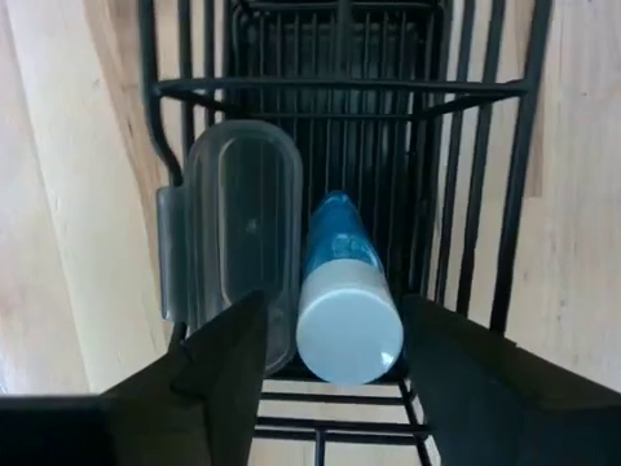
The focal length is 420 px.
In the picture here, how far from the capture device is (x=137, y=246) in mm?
171

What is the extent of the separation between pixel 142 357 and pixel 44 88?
11.7 cm

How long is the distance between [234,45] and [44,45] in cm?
7.5

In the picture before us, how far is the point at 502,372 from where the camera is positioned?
0.218 feet

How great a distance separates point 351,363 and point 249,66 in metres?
0.118

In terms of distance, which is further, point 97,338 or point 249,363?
point 97,338

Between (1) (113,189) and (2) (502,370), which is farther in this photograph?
(1) (113,189)

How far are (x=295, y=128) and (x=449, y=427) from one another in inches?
4.48

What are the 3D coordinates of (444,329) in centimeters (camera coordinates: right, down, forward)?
(2.7, 1.9, 8.4)

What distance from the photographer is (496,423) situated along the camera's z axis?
0.066 meters

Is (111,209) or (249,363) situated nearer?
(249,363)

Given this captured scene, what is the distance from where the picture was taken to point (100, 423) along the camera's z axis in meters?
0.035

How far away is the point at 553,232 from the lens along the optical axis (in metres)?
0.164

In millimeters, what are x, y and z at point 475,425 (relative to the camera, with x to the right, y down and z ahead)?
(28, 33, 72)

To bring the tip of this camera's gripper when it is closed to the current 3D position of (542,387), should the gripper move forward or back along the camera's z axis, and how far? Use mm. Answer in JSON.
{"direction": "back", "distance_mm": 48}

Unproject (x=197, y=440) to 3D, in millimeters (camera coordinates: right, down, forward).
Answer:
(-15, 28, 56)

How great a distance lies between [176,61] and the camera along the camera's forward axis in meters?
0.161

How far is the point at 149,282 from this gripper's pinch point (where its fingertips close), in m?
0.098

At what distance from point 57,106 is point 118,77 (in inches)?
1.10

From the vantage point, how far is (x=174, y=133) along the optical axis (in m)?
0.168

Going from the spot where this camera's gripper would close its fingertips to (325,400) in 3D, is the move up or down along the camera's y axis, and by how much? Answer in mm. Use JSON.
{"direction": "down", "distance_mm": 51}

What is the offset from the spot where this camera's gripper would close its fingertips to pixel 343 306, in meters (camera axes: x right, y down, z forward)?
(0.000, -0.005, -0.023)

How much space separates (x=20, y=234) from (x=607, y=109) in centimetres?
23.6

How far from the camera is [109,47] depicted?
0.158 metres

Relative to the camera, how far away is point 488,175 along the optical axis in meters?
0.165
